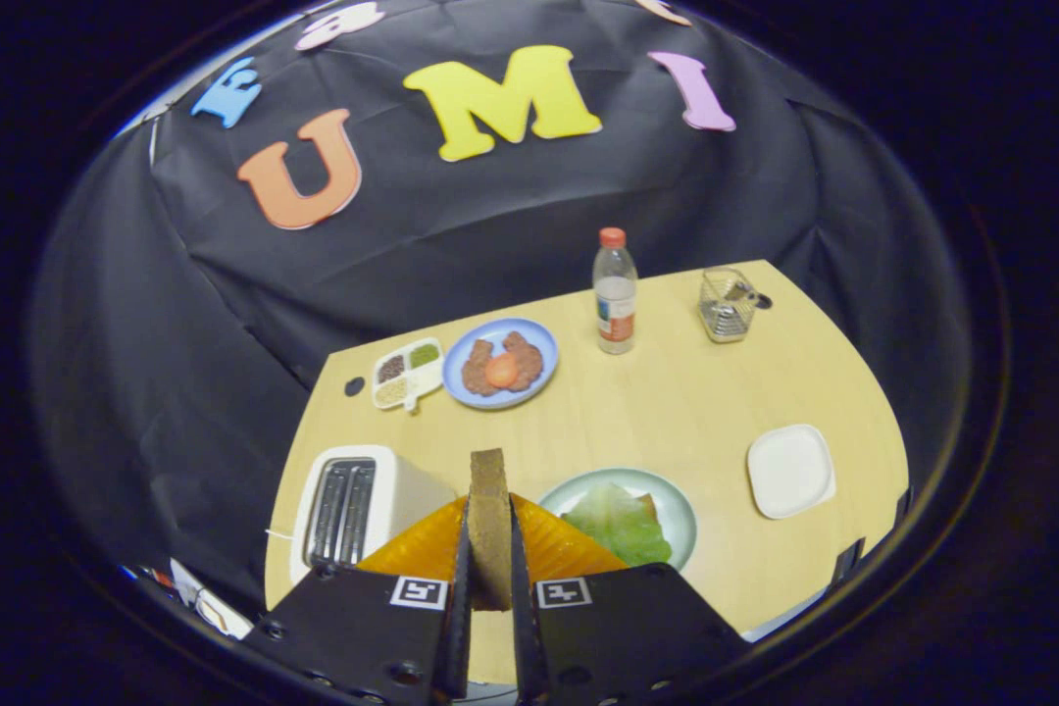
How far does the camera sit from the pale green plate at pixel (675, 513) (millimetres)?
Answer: That's 276 mm.
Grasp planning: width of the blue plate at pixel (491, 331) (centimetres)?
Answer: Around 21.3 cm across.
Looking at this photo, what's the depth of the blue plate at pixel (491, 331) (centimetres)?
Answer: 61.3 cm or so.
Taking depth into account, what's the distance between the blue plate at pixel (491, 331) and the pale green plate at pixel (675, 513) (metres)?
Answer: Approximately 0.479 m.
